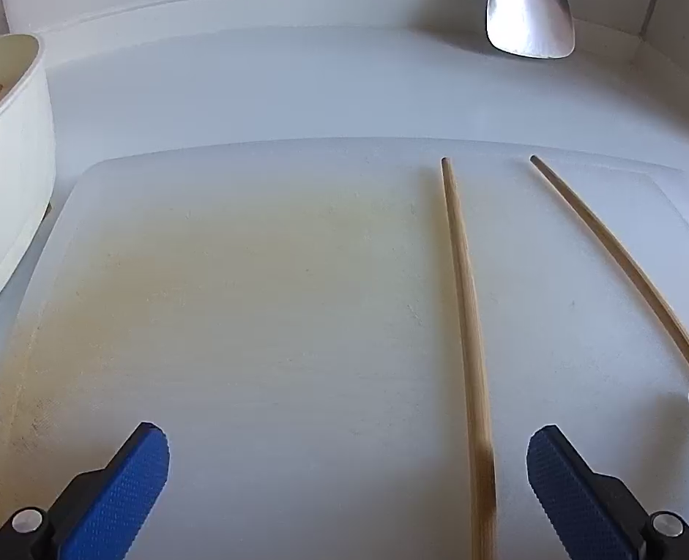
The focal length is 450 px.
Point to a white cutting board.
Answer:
[239,326]

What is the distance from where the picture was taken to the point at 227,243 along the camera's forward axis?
0.175m

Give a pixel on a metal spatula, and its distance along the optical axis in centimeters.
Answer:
(529, 11), 33.3 centimeters

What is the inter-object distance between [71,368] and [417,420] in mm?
118

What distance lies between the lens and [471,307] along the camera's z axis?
154mm

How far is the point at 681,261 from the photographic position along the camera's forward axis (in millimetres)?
185

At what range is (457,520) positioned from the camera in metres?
0.108

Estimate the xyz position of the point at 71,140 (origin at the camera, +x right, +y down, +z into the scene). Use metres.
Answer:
(-0.179, -0.094, 0.247)

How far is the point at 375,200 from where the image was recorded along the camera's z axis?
0.196m

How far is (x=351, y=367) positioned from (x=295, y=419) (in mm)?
25

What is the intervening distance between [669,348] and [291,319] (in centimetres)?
15.3

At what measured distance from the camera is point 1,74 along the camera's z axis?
0.225 meters

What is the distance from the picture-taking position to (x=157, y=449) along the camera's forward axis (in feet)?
0.317

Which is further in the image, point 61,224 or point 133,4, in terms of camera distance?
point 133,4

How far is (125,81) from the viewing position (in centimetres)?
30.6

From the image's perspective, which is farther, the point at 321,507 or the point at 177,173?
the point at 177,173

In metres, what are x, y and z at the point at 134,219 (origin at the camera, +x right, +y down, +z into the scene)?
(-0.094, -0.028, 0.184)

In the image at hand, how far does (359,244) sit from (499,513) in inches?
4.37

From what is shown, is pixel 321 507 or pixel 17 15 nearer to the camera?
pixel 321 507
